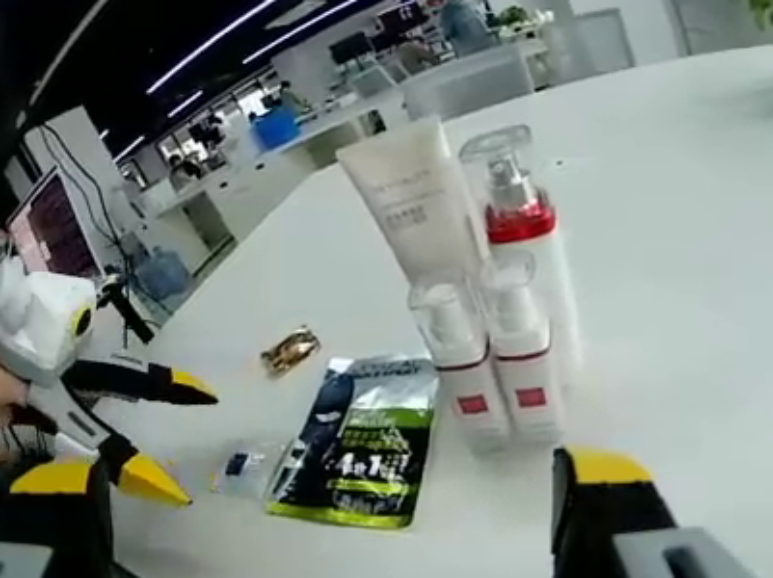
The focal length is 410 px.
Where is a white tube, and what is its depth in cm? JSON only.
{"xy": [403, 172], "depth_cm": 20.1}
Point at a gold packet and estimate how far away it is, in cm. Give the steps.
Pixel: (301, 341)
Edges: (267, 368), (312, 335)
Size in the image = sqrt((312 - 267)^2 + (368 - 335)^2) = 56 px
Physical size: about 6.1 cm
Depth = focal length * physical size / size in the image = 410 * 6.1 / 56 = 44.7 cm
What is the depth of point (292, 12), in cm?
466.3
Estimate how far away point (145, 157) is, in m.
5.038
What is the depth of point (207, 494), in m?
0.298
